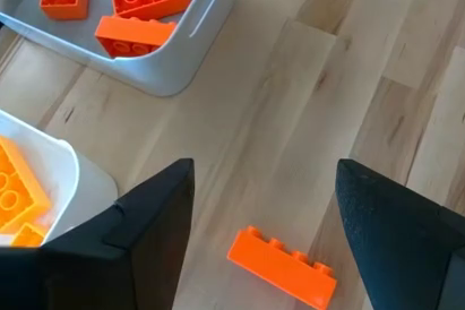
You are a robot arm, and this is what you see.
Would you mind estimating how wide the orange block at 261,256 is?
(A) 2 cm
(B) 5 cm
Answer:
(A) 2 cm
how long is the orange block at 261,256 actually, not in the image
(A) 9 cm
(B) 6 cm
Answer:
(B) 6 cm
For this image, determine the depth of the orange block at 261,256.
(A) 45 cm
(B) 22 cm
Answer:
(B) 22 cm
